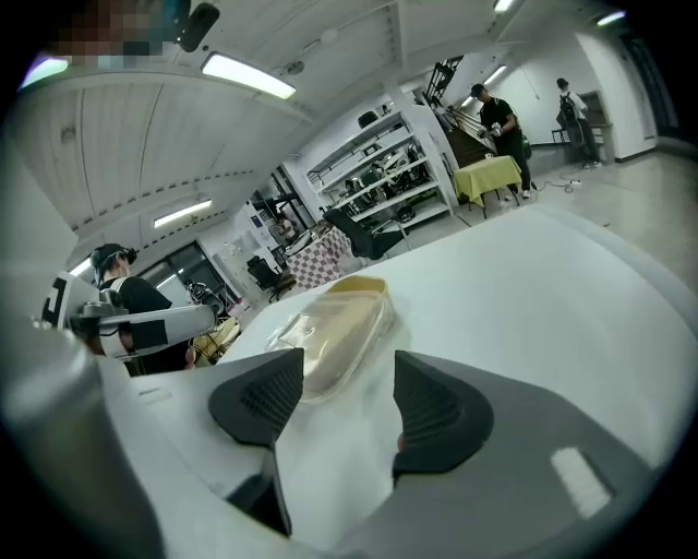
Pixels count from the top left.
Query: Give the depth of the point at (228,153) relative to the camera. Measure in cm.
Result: 216.0
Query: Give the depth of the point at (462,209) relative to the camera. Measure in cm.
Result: 233.1
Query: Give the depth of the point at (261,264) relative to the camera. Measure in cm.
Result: 373.3
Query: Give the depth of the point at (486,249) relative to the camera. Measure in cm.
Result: 20.1
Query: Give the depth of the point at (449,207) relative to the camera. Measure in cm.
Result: 236.5
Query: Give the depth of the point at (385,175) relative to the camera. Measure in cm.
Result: 239.6
